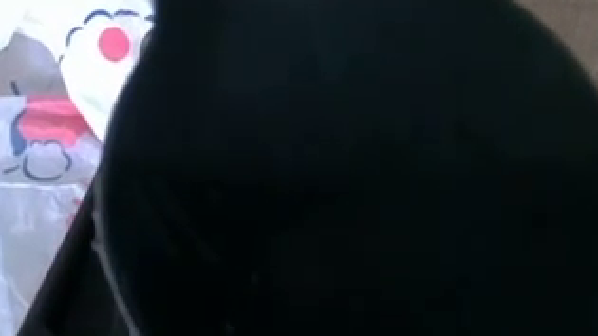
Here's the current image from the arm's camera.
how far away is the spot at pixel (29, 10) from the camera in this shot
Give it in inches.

About 10.8 inches.

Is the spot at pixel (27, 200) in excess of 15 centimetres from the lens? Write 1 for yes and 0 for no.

1

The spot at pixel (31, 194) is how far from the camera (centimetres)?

About 27.3 centimetres.

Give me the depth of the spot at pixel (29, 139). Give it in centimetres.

About 27.9 centimetres.

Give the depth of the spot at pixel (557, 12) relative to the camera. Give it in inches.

About 9.0 inches.

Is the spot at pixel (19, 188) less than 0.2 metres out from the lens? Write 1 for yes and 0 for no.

0

